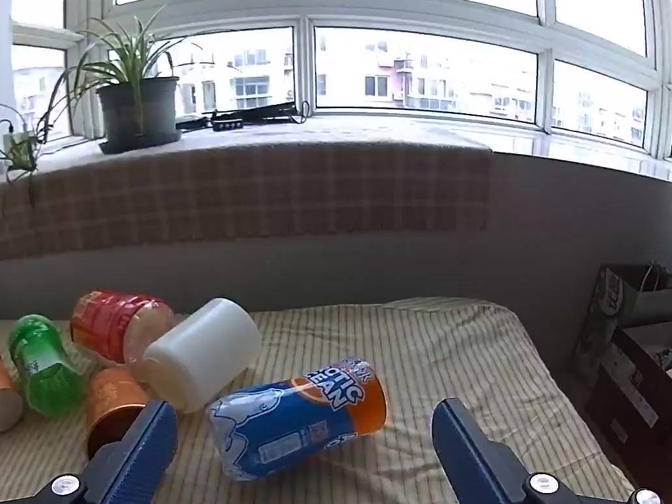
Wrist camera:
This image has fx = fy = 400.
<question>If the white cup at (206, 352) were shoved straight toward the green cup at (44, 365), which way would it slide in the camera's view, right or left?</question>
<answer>Left.</answer>
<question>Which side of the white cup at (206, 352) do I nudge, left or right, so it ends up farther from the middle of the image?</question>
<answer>Right.</answer>
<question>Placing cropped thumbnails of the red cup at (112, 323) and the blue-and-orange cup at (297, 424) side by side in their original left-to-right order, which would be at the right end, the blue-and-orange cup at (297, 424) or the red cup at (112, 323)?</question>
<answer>The blue-and-orange cup.</answer>
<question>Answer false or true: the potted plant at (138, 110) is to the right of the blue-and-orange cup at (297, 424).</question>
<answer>False.</answer>
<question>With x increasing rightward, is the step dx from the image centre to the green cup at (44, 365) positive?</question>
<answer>No.</answer>
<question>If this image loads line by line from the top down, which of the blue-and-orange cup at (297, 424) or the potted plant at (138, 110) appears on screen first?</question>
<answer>The potted plant.</answer>
